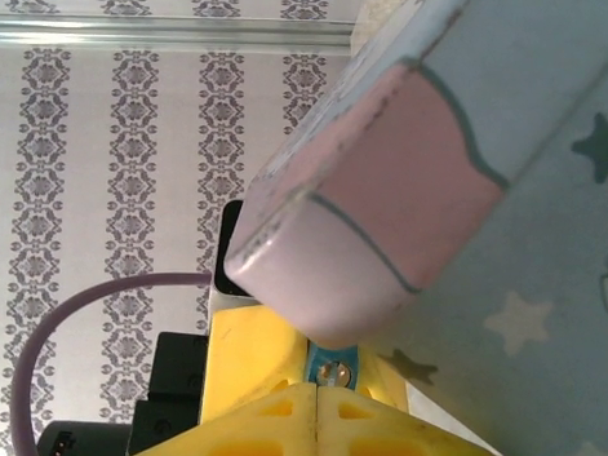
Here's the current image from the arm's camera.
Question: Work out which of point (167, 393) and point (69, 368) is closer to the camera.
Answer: point (167, 393)

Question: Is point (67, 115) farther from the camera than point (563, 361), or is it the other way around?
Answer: point (67, 115)

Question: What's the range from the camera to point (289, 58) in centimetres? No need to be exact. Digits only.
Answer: 82

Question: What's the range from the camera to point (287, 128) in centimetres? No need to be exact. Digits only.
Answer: 81

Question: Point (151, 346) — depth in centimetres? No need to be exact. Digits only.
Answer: 75

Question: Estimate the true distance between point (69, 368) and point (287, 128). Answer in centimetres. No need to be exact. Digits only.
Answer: 48

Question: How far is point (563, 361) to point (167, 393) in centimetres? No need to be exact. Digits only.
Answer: 15

